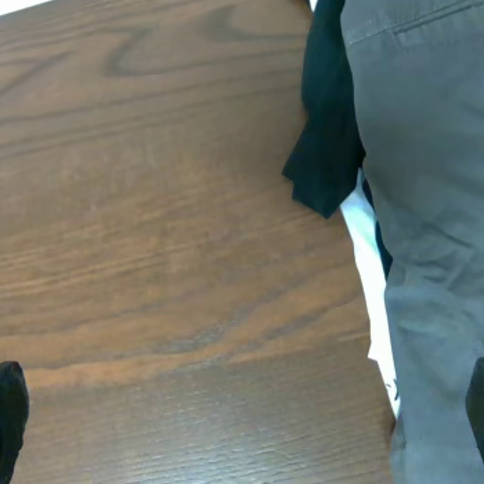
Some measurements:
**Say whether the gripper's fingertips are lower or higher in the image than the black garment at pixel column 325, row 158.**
lower

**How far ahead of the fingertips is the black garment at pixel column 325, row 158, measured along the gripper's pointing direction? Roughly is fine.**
about 9 in

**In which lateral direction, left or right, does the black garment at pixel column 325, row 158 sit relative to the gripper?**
right

